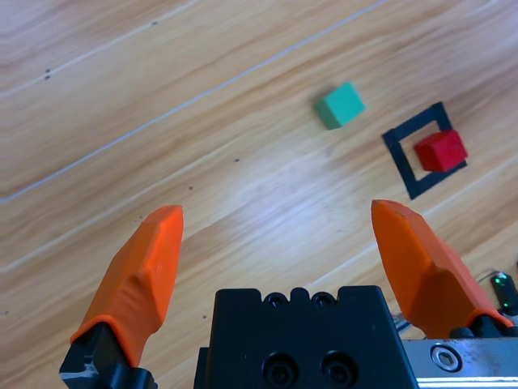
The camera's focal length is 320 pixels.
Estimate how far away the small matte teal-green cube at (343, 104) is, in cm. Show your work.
Physical span ≈ 5.2 cm
Edges: (322, 119), (359, 94)
Apparent span = √((359 − 322)² + (119 − 94)²) = 45 px
Depth = focal length × physical span ÷ apparent span = 320 × 5.2 ÷ 45 = 37.0 cm
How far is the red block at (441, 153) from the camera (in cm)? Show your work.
Physical span ≈ 5.2 cm
Edges: (433, 135), (449, 170)
Apparent span = √((449 − 433)² + (170 − 135)²) = 38 px
Depth = focal length × physical span ÷ apparent span = 320 × 5.2 ÷ 38 = 43.8 cm
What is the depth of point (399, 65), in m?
0.424
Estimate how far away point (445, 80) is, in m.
0.438
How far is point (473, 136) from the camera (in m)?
0.454
